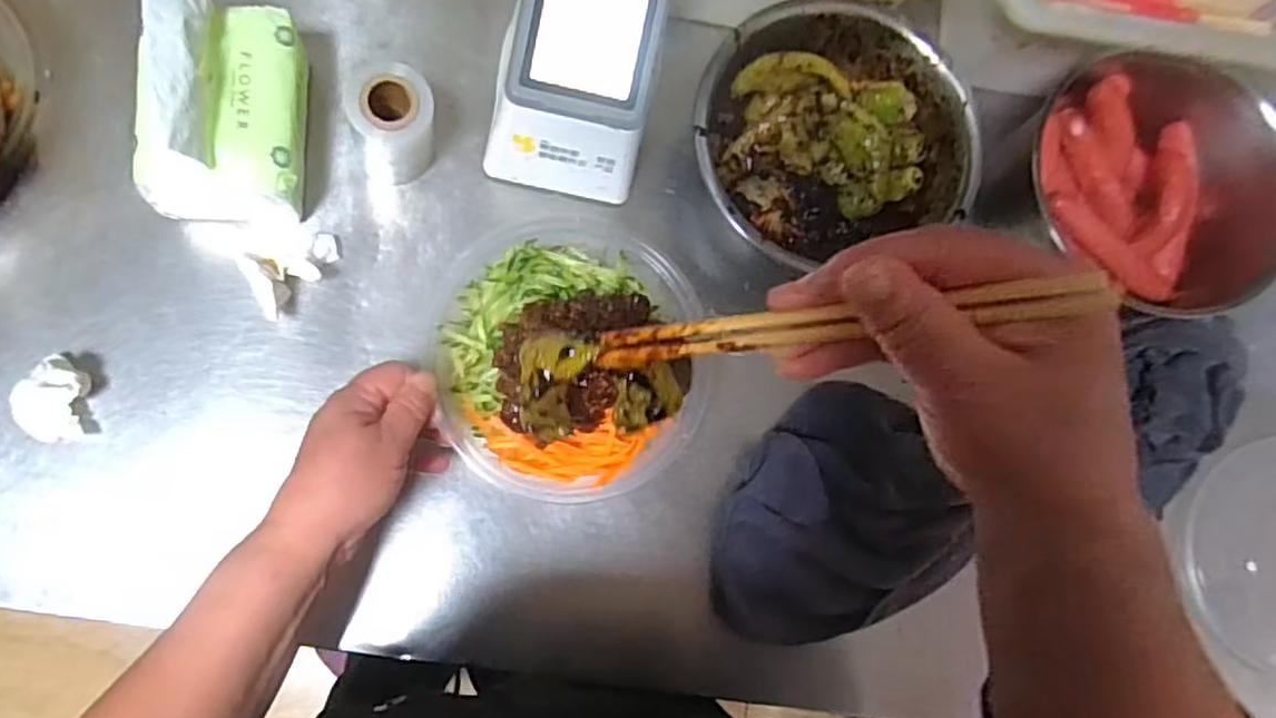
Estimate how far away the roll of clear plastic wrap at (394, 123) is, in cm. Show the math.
Edges: (388, 62), (388, 185)
Real size ≈ 7.8 cm
Apparent size = 185 − 62 = 123 px
Focal length ≈ 740 px
Depth = focal length × real size / apparent size = 740 × 7.8 / 123 = 46.9 cm
